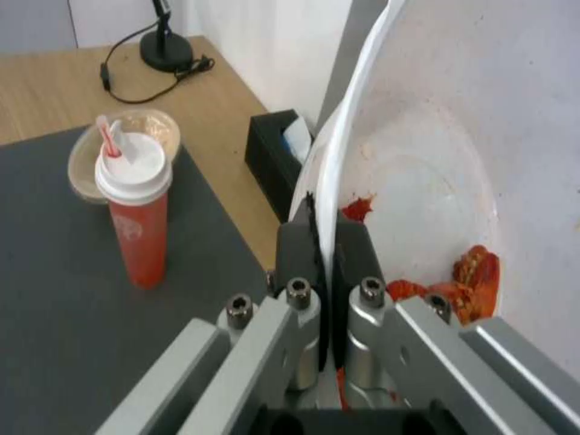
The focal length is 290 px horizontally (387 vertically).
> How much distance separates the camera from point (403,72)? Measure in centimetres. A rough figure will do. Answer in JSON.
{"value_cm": 18}
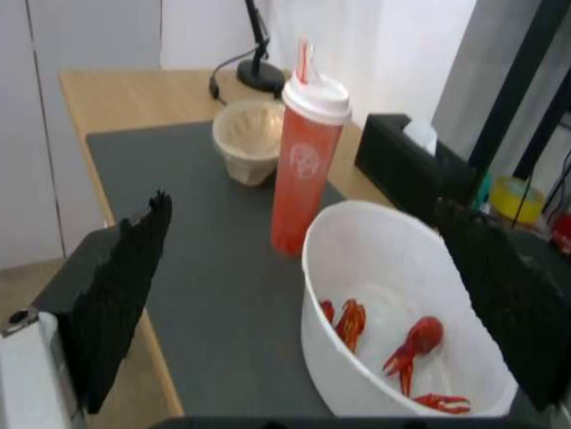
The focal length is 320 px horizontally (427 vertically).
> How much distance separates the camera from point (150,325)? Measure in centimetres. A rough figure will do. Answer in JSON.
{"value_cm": 36}
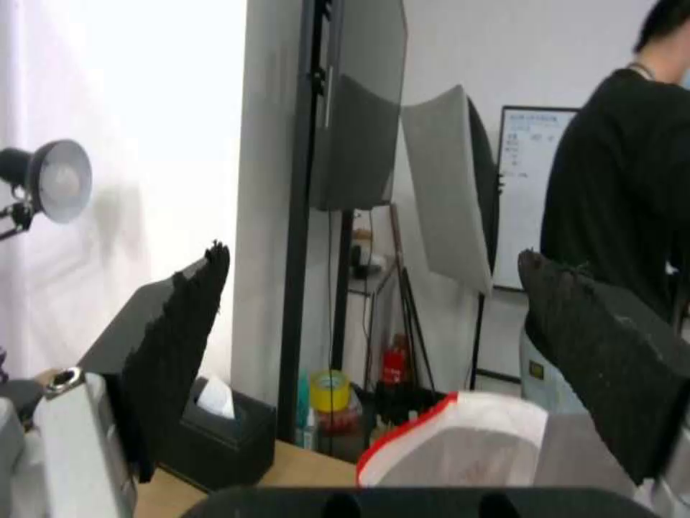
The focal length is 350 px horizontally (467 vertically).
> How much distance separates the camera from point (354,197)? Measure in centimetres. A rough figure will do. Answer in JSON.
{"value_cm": 105}
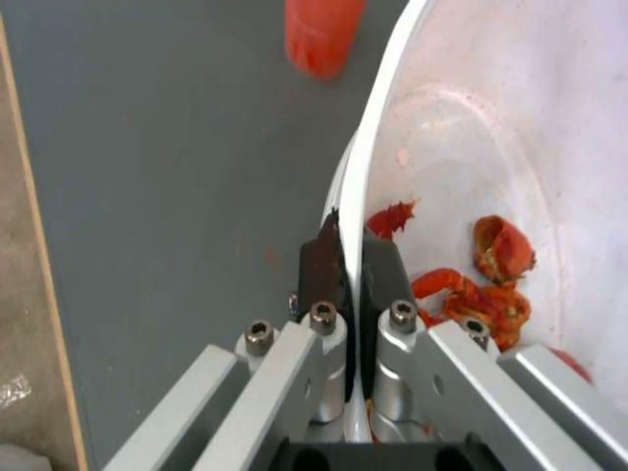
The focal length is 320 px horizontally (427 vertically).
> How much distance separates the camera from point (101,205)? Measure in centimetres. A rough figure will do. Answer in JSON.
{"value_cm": 21}
